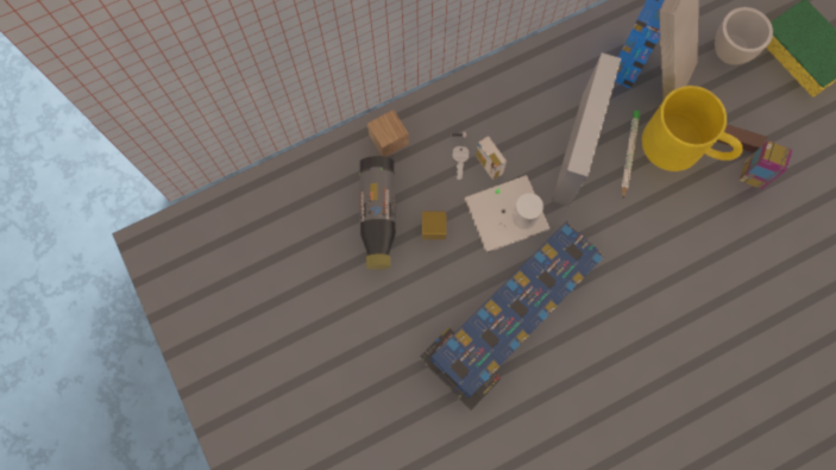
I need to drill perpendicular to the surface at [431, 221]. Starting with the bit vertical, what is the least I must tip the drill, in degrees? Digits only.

0

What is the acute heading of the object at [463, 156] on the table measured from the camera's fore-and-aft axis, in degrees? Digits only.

6

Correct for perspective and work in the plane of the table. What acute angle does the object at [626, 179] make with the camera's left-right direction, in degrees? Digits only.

77

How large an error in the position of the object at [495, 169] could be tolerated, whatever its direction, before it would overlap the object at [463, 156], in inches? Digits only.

0.4

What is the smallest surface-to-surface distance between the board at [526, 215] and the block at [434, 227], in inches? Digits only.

1.3

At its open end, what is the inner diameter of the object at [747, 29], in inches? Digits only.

2.3

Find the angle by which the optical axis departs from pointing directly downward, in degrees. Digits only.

15

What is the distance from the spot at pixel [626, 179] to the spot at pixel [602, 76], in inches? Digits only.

6.1

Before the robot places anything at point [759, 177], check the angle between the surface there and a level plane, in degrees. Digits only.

90

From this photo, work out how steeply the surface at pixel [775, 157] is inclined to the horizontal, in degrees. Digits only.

1

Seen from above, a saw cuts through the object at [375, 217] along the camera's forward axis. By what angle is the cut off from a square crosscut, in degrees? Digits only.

88

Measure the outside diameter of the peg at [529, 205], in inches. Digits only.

1.3

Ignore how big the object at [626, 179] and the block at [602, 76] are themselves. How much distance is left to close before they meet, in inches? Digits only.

1.9

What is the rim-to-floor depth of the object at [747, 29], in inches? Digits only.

2.1

